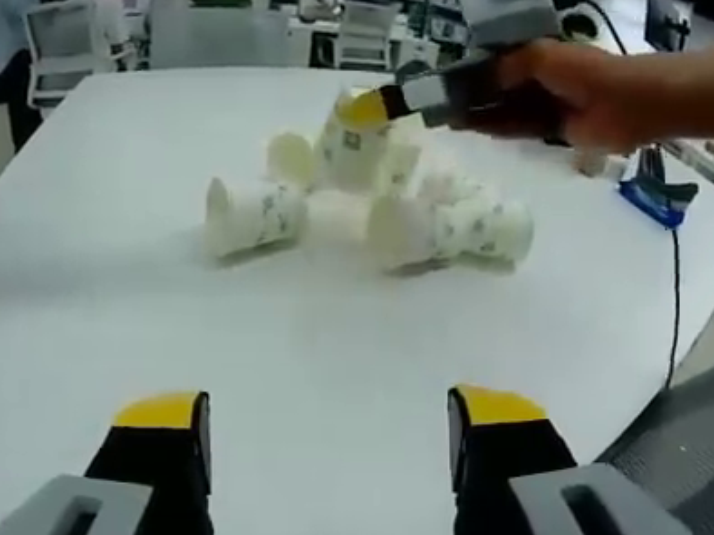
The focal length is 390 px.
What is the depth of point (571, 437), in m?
0.217
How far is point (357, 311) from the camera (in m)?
0.323
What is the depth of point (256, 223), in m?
0.341
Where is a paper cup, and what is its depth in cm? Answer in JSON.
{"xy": [263, 214], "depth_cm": 34.4}
